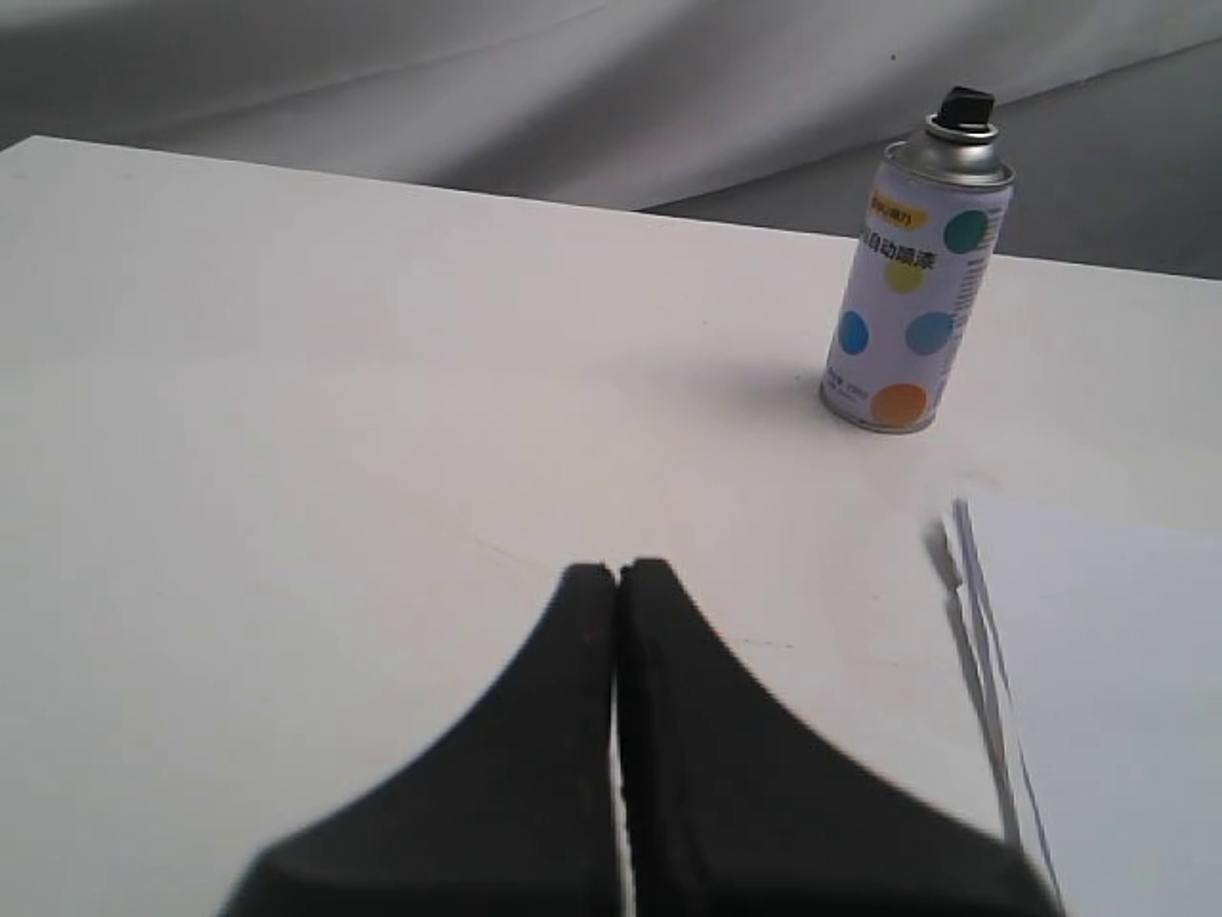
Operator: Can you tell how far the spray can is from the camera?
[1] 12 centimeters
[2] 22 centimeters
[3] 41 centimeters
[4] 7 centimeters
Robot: 3
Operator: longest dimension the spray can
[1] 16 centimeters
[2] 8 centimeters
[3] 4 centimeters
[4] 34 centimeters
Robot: 1
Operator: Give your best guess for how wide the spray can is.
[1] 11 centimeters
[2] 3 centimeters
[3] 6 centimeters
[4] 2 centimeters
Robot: 3
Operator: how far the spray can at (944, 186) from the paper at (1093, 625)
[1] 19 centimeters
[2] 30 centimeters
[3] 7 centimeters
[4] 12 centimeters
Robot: 1
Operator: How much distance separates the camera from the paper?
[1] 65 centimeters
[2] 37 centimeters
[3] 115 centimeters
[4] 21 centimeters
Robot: 2
